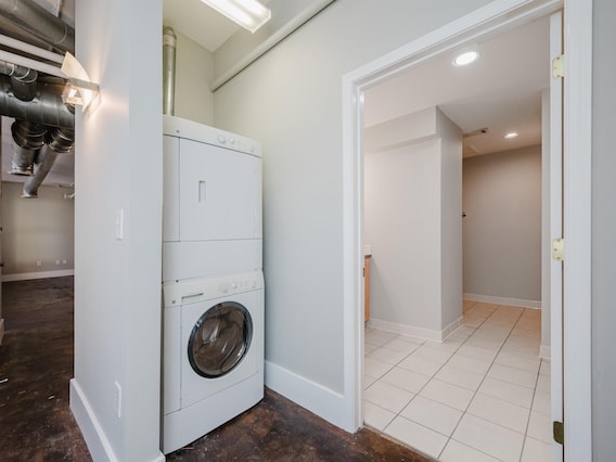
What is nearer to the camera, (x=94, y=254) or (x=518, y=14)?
(x=518, y=14)

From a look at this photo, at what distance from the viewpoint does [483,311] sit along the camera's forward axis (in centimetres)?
418

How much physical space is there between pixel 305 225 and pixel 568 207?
4.24ft

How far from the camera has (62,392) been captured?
1968 millimetres

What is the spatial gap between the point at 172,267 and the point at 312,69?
4.99 feet

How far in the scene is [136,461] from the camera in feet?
3.75

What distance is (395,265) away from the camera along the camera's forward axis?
3345 millimetres

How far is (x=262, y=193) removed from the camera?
84.9 inches

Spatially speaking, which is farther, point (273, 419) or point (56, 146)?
point (56, 146)

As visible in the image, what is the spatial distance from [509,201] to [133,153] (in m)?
5.38

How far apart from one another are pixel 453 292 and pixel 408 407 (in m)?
1.90

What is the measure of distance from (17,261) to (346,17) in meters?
9.58

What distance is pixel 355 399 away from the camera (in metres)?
1.57

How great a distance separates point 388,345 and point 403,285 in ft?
2.40

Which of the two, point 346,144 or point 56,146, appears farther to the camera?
point 56,146

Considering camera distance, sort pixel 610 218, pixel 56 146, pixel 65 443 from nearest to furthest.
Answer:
pixel 610 218 → pixel 65 443 → pixel 56 146

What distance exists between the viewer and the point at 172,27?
7.46 ft

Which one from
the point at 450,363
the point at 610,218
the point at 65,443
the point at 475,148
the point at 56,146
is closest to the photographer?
the point at 610,218

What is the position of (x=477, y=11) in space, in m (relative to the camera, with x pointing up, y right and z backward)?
(0.94, 0.72, -1.15)

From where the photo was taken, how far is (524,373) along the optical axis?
2306 mm

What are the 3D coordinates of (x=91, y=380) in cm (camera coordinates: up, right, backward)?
(-86, -125, -151)

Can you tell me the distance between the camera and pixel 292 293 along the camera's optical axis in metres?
1.91

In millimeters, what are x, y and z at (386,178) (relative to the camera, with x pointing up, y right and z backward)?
(676, 1005, -3439)
